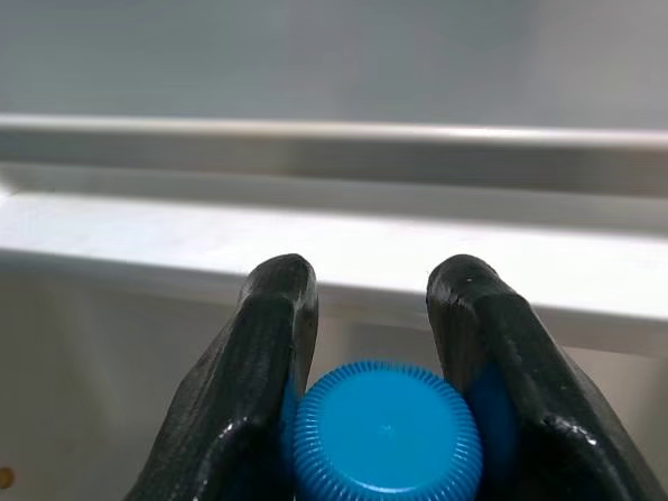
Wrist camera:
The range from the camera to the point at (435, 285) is 9.8 cm.
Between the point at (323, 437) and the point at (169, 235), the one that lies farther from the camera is the point at (169, 235).
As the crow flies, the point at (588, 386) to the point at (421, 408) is 2.3 cm.
